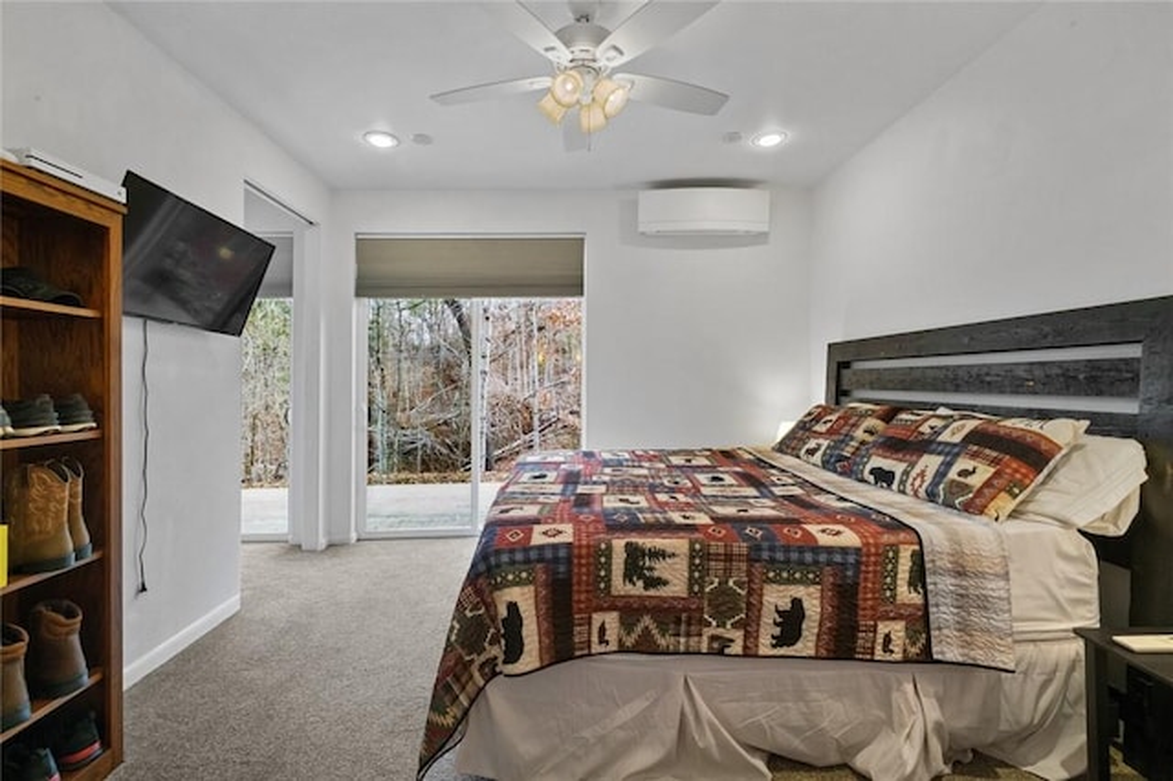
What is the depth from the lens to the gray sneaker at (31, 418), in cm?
149.4
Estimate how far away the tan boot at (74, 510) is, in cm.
161.1
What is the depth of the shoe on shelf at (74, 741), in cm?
160.0
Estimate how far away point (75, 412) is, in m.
1.62
